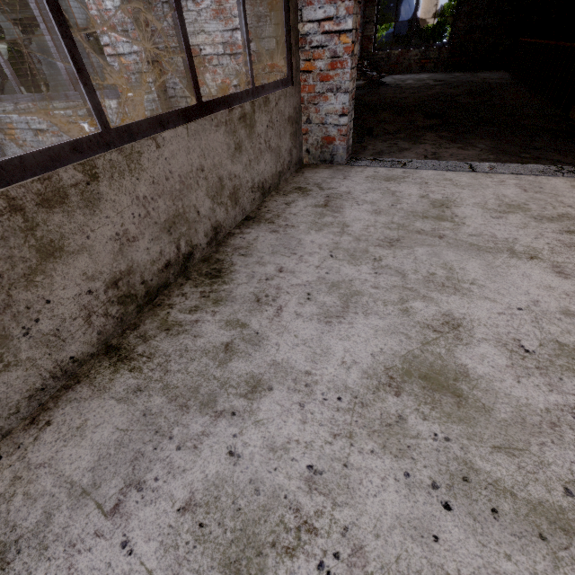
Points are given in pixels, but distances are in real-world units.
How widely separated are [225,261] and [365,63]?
1169cm

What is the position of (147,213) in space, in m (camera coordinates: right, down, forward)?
(-0.76, -0.40, 1.56)

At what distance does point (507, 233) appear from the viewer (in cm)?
201

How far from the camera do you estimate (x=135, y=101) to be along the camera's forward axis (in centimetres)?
366

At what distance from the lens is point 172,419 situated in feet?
3.78

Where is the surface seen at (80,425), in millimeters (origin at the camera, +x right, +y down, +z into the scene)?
(-836, 557, 1161)

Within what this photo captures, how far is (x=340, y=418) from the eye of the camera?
111cm

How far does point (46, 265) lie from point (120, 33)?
3.53 metres

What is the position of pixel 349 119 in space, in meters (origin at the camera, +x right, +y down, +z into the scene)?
(0.68, -1.84, 3.13)

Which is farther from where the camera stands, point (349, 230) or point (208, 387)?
point (349, 230)

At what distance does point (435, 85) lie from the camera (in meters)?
7.68

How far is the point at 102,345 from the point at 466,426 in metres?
1.66

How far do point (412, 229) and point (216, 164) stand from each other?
1.49 metres

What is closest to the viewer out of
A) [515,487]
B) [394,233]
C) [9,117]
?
[515,487]

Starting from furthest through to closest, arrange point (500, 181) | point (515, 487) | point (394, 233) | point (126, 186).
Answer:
1. point (500, 181)
2. point (394, 233)
3. point (126, 186)
4. point (515, 487)

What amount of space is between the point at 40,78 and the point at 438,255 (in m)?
24.5

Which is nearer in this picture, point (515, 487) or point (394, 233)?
point (515, 487)

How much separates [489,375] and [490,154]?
124 inches

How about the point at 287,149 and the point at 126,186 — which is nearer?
the point at 126,186

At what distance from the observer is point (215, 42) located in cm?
307

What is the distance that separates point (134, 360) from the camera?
139 centimetres

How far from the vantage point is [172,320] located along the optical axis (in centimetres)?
159

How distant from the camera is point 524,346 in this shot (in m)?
1.30
